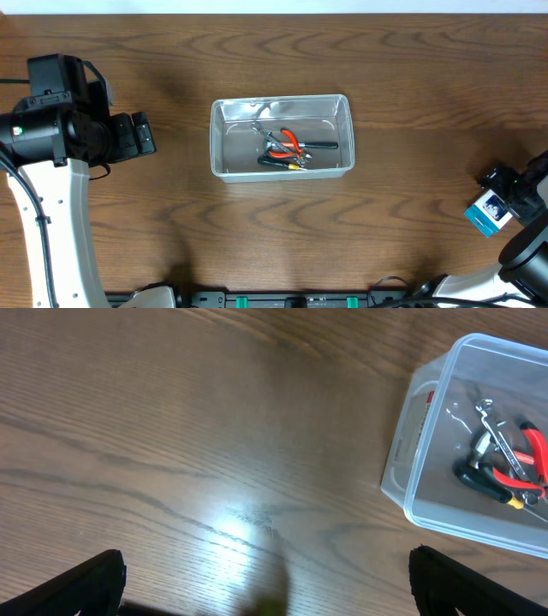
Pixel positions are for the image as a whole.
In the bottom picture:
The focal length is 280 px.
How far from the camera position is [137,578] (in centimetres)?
37.2

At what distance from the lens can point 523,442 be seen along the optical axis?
0.36 meters

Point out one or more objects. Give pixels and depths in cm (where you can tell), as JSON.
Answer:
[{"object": "container", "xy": [425, 471]}, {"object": "tools", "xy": [510, 459], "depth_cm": 35.7}]

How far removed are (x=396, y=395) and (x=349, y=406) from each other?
6.0 cm

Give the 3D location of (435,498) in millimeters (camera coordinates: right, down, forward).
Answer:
(209, 47, 363)

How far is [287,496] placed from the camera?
0.36 meters

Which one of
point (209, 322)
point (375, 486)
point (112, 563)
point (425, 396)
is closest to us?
point (112, 563)

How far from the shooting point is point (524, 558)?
1.232 ft

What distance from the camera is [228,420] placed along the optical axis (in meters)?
0.35

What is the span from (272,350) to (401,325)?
0.526 feet

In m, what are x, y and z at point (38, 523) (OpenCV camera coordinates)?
(-0.312, 0.081, 0.361)

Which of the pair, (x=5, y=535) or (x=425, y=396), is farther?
(x=5, y=535)

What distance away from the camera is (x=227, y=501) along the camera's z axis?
1.184 feet

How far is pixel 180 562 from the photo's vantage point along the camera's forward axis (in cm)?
37.0

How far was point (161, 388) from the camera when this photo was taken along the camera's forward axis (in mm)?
343

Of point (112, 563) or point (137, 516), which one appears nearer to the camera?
point (112, 563)

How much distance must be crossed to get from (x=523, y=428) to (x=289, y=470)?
30.4cm

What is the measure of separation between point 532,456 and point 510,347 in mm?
192
